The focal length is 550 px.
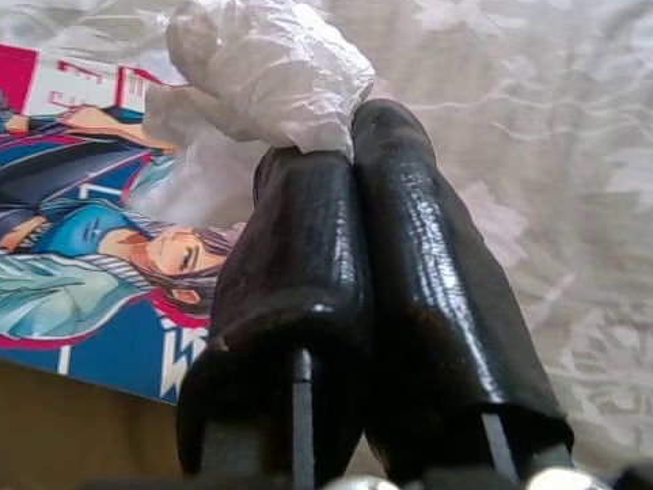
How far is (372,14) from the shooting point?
1.045ft

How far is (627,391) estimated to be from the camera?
0.21 metres

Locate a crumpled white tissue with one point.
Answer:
[259, 57]

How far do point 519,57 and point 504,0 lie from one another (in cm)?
5.3

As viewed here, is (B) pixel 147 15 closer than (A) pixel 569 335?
No

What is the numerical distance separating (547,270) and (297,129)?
185 millimetres

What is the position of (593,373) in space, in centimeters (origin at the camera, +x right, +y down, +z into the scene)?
(10.4, 5.0, 21.1)

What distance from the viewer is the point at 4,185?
23.4 centimetres

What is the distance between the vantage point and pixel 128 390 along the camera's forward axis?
190 mm

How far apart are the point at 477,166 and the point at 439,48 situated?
3.40 inches

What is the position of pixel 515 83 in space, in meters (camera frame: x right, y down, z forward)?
(0.104, -0.089, 0.291)

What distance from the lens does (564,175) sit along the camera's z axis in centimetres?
26.0

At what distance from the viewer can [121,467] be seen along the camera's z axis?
202mm

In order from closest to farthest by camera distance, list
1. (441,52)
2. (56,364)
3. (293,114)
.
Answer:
(293,114)
(56,364)
(441,52)

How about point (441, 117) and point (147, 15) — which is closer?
point (441, 117)

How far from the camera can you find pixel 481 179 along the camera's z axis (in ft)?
0.84

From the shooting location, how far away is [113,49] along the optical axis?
0.30 m

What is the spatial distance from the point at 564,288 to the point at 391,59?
0.508ft
